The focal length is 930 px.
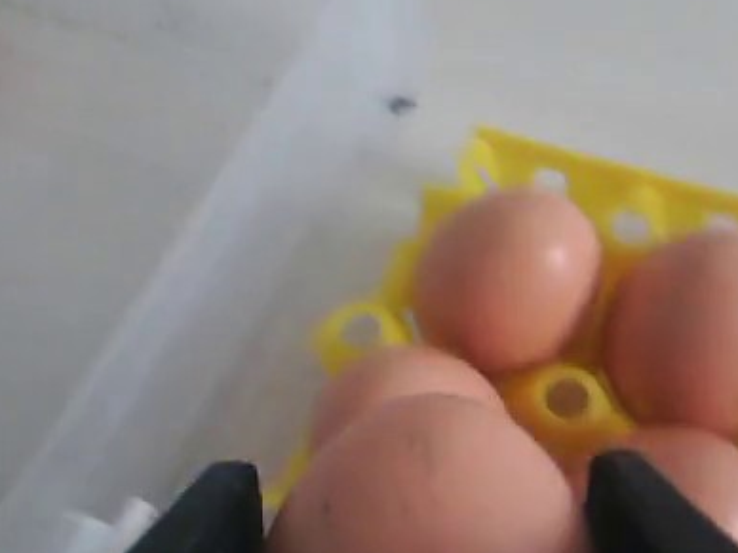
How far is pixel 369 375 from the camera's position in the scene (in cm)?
17.8

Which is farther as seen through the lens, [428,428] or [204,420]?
[204,420]

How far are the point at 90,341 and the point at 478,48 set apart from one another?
0.503ft

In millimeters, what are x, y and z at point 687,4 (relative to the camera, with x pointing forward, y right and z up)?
(314, 108, 92)

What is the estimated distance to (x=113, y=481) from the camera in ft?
0.797

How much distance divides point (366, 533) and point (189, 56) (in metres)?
0.240

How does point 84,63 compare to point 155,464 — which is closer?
point 155,464

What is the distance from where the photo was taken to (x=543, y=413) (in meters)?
0.196

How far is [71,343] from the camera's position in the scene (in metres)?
0.263

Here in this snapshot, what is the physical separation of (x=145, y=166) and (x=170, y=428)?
0.282 feet

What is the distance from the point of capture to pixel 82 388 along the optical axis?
0.256 meters

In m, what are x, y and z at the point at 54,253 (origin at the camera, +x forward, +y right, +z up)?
(0.277, -0.091, 0.007)

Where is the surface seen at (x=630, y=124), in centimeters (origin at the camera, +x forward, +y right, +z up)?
(29.1, 8.2, 4.8)

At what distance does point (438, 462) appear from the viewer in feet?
0.346

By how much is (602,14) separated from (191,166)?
146 millimetres

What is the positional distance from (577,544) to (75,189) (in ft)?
0.728

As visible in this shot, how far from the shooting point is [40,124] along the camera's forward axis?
0.982 feet

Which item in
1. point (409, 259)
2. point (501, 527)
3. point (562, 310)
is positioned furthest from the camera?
point (409, 259)

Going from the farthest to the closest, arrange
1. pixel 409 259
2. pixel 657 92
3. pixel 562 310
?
pixel 657 92 > pixel 409 259 > pixel 562 310

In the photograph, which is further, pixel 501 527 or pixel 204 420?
pixel 204 420

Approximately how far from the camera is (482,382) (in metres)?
0.187

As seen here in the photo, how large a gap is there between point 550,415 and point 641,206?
2.62 inches

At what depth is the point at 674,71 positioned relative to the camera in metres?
0.301
